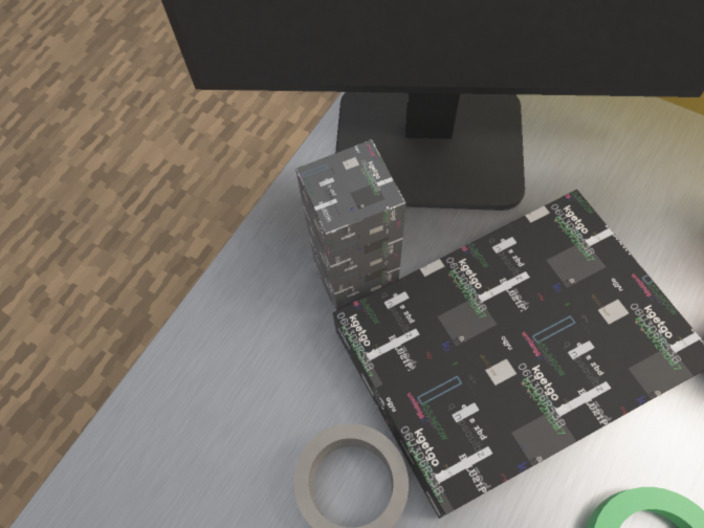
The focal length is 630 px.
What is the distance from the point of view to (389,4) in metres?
0.566

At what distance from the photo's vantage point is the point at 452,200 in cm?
72.4

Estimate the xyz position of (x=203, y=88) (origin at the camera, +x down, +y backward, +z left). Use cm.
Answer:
(-19.4, -68.4, 16.4)

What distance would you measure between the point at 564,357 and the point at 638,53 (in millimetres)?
292

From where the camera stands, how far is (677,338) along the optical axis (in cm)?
59.9

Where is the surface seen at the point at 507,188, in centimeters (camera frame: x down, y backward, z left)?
(-8.6, -72.9, -17.6)

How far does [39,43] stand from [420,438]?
1719 millimetres

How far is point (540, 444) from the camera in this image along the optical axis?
563 mm

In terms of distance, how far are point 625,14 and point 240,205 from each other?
1.071m

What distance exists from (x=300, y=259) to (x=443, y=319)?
0.185m

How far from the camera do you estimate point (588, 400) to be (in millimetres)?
578

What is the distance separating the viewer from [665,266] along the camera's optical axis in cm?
69.4

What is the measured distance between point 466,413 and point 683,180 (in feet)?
1.275

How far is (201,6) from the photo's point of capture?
1.895 feet

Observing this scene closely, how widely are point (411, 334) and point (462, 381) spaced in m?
0.064

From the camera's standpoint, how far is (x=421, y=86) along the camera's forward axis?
0.662 m

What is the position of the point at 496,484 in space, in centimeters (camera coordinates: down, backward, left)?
(19.0, -55.0, -12.3)

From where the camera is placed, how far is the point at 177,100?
1.647m
